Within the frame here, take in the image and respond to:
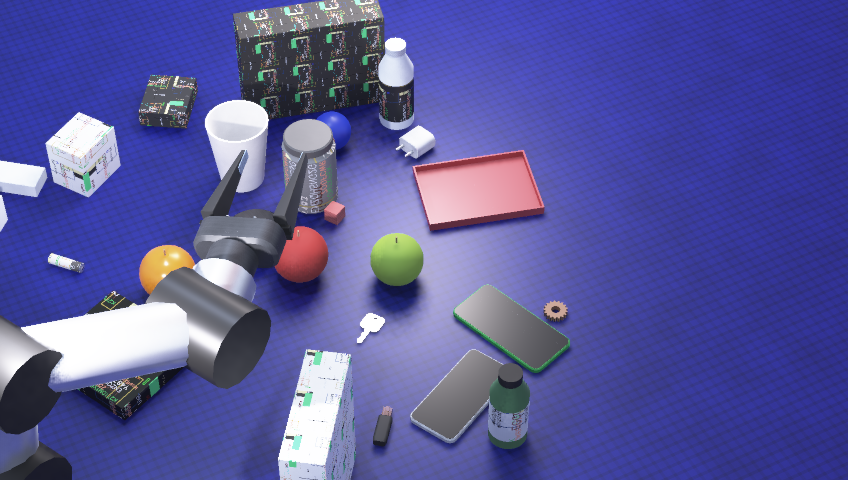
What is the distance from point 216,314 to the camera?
1.892m

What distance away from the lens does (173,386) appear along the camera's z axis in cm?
226.1

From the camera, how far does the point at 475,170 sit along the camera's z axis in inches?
99.82

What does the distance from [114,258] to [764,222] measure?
0.914 meters

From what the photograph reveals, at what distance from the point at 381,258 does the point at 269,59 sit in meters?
0.385

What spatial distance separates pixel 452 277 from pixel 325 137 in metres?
0.261

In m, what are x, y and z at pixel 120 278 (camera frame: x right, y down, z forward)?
(-0.417, 0.053, 2.393)

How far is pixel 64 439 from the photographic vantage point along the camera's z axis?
2202 millimetres

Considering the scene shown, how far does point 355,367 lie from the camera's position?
228.2cm

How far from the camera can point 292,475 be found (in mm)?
1957

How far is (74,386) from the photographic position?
1.856m

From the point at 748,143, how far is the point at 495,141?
374mm

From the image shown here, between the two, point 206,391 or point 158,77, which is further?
point 158,77

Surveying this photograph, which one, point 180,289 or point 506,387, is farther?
point 506,387

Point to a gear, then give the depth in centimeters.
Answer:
(553, 315), 233.5 centimeters

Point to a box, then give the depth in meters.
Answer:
(83, 154), 2.451 meters

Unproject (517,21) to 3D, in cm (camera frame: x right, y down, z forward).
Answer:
(14.9, -34.8, 277.7)

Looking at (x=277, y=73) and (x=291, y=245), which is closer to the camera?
(x=291, y=245)

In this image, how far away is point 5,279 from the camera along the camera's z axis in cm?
239.2
